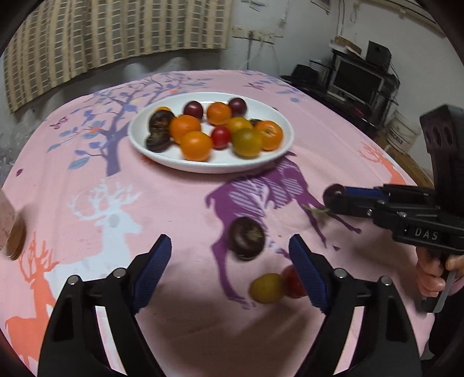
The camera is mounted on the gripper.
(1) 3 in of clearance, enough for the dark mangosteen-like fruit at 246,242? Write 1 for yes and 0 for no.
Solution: 1
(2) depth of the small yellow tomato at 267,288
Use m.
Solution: 0.116 m
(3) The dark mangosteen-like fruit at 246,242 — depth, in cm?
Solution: 13.8 cm
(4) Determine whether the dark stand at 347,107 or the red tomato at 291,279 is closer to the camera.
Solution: the red tomato
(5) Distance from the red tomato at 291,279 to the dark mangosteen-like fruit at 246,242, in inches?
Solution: 1.9 in
